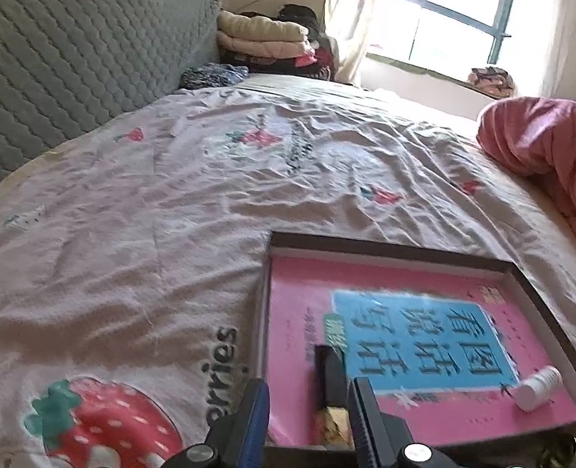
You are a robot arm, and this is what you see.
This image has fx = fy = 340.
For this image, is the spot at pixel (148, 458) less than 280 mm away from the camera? Yes
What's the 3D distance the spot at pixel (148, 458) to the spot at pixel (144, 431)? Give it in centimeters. About 2.2 cm
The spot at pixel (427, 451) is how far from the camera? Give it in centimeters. About 6.5 cm
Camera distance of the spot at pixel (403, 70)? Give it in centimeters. About 260.0 cm
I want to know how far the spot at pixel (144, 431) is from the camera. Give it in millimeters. About 173 mm
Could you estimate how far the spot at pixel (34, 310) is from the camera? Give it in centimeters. About 23.2 cm
